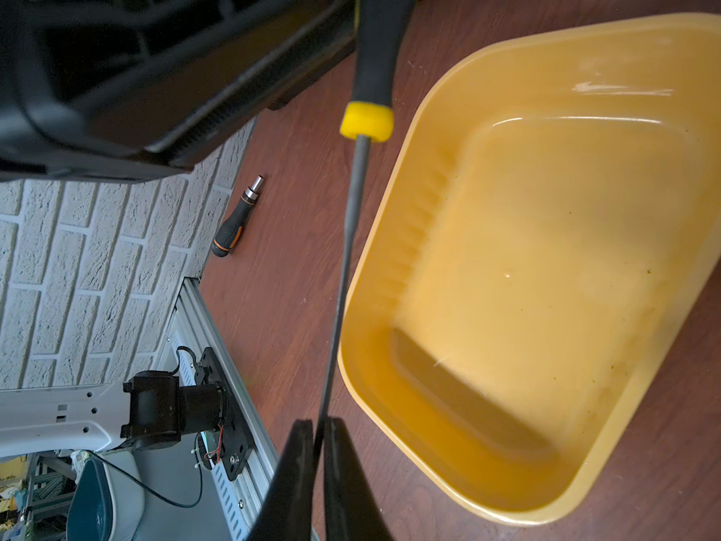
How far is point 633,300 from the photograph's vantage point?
0.194m

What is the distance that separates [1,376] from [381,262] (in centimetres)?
77.4

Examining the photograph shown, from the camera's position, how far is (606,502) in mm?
192

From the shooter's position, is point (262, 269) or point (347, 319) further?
point (262, 269)

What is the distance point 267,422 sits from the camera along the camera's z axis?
0.394 meters

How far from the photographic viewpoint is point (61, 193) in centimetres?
43.5

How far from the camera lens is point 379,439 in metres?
0.285

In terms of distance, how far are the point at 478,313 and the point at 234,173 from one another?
554mm

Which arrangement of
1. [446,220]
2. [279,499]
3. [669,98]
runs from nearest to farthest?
[279,499] → [669,98] → [446,220]

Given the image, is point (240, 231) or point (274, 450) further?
point (240, 231)

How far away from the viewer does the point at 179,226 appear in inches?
22.98

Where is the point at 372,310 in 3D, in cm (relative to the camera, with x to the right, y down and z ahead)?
(0.9, 3.2, 26.7)

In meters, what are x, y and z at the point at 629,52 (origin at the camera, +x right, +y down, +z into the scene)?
(0.133, -0.101, 0.169)

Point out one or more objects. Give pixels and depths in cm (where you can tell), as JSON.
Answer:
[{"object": "box", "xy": [535, 258], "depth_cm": 22.6}, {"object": "blade", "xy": [347, 234]}]

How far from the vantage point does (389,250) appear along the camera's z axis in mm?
257

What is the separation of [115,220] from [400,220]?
54.7 centimetres

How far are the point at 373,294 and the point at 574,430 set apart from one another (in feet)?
0.487

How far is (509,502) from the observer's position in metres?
0.169
